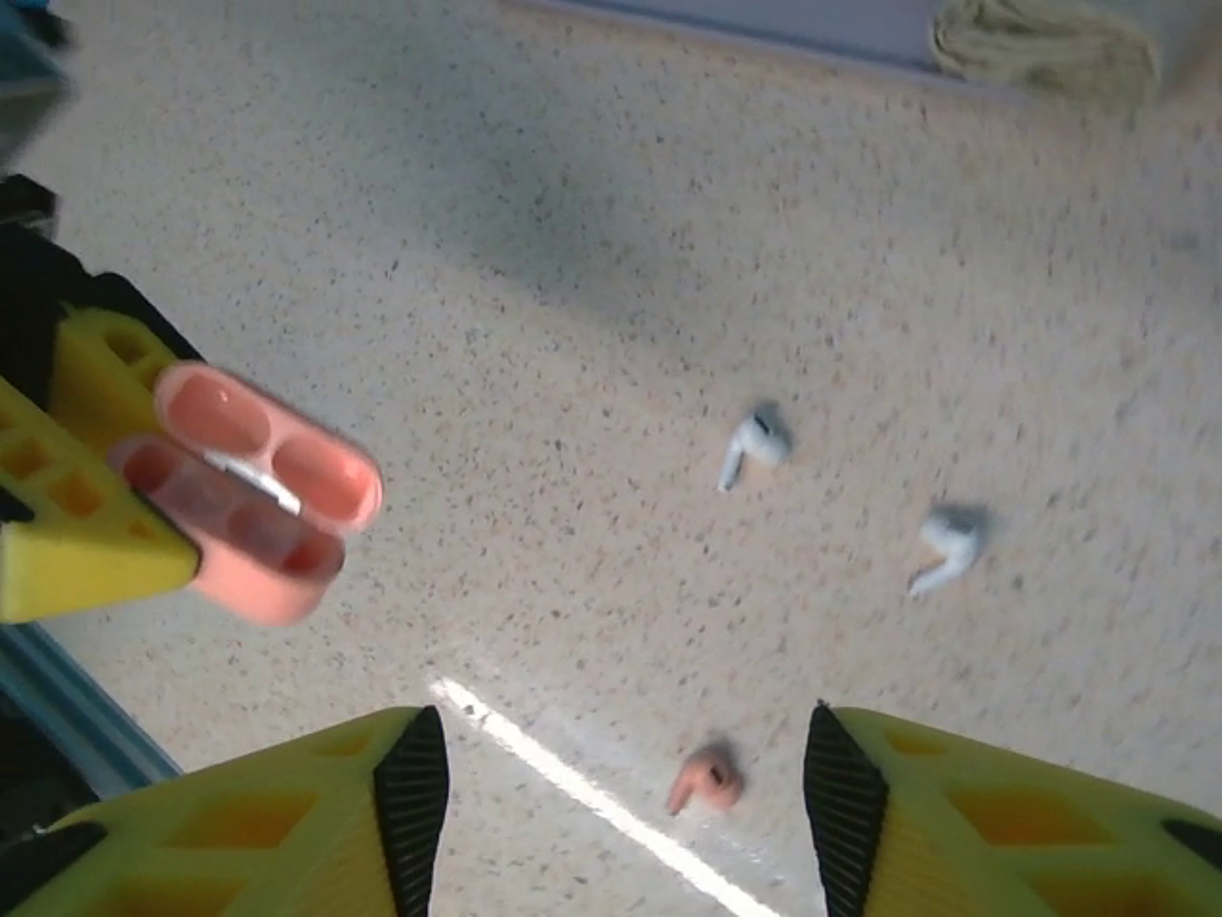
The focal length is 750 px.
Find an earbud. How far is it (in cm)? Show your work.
Pixel: (757, 440)
Endpoints: (718, 485), (775, 428)
Apparent size = sqrt((775 - 718)^2 + (485 - 428)^2) = 81 px
Physical size ≈ 3.1 cm
Depth = focal length * physical size / apparent size = 750 * 3.1 / 81 = 28.7 cm
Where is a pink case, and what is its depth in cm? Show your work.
Pixel: (270, 564)
Endpoints: (145, 435), (342, 559)
Apparent size = sqrt((342 - 145)^2 + (559 - 435)^2) = 233 px
Physical size ≈ 5.7 cm
Depth = focal length * physical size / apparent size = 750 * 5.7 / 233 = 18.3 cm
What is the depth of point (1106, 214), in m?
0.261
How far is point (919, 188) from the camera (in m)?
0.287
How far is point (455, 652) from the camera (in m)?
0.345
